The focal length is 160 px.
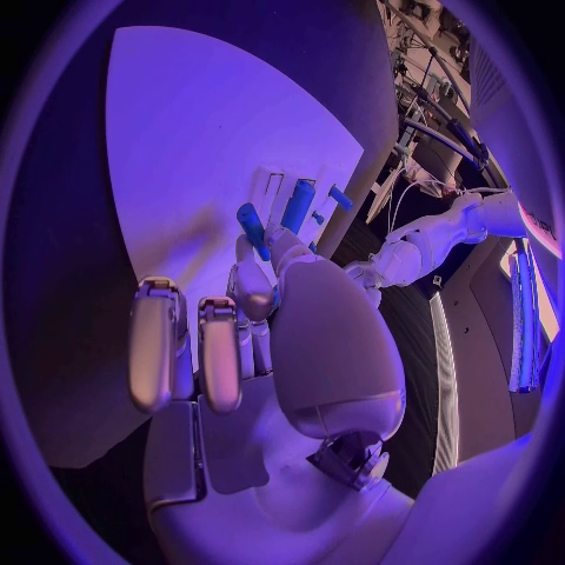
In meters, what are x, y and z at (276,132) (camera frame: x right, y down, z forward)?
(-0.002, -0.102, 0.113)

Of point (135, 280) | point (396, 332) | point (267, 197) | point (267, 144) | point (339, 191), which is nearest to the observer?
point (135, 280)

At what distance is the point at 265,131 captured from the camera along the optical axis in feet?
0.345

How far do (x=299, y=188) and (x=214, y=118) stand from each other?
0.099 m

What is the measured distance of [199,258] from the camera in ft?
0.455

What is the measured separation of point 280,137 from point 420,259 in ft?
1.188

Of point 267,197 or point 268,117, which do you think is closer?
point 268,117

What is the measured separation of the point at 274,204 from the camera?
0.510 ft

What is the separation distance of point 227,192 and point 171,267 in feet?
0.229

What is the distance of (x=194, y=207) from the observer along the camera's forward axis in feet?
0.341

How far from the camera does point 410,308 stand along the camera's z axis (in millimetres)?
1720

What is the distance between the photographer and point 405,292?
1.863 metres

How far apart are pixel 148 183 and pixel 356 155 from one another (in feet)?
1.114

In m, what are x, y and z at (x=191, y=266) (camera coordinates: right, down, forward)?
(-0.081, -0.012, 0.135)

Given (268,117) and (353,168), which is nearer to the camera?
(268,117)

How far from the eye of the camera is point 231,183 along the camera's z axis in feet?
0.379

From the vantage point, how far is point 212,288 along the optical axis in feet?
0.600

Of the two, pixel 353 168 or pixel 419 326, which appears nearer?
pixel 353 168

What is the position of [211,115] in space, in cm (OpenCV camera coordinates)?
(-4.0, -8.1, 7.1)

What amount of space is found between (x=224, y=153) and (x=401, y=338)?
6.339 ft

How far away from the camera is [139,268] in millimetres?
91

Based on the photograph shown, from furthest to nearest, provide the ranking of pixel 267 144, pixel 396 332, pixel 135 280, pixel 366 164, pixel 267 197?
1. pixel 396 332
2. pixel 366 164
3. pixel 267 197
4. pixel 267 144
5. pixel 135 280

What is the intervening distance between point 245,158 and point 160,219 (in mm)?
73
